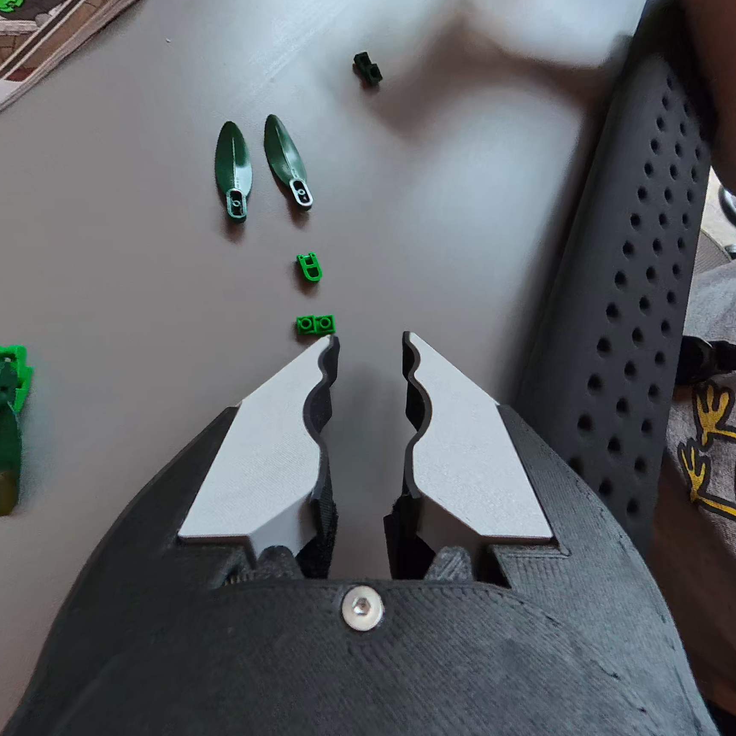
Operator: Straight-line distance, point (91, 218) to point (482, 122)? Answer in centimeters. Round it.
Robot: About 21 cm apart.
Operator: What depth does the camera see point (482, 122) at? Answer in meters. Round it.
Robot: I'd say 0.21 m.
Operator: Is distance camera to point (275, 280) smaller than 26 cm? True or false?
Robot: true
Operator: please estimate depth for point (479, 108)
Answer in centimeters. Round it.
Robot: Estimated at 21 cm.
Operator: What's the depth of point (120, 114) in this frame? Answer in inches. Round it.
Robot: Close to 6 in.
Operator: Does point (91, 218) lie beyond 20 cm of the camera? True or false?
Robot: false
